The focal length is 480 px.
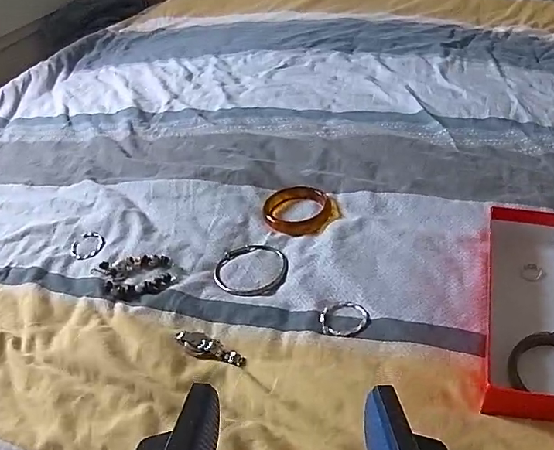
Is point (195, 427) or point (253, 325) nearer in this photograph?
point (195, 427)

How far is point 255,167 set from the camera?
595 millimetres

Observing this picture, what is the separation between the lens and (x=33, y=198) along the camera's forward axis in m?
0.633

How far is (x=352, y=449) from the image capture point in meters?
0.293

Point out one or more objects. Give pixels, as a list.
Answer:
- dark bangle (551, 363)
- amber bangle (297, 210)

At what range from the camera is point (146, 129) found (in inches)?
30.43

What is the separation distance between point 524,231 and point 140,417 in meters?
0.385

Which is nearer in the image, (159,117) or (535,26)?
(159,117)

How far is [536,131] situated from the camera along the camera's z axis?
63.8cm

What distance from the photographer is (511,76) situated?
33.69 inches

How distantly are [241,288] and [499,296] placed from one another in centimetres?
23.5

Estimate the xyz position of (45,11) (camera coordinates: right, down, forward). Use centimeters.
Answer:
(-107.7, -102.5, 189.1)

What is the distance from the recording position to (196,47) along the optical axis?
119.7 cm

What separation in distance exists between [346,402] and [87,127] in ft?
2.359

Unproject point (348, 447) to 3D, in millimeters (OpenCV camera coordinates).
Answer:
(48, 149, 295)

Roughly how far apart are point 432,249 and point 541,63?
0.777 meters

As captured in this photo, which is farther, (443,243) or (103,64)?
(103,64)

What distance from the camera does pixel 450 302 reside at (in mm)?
387
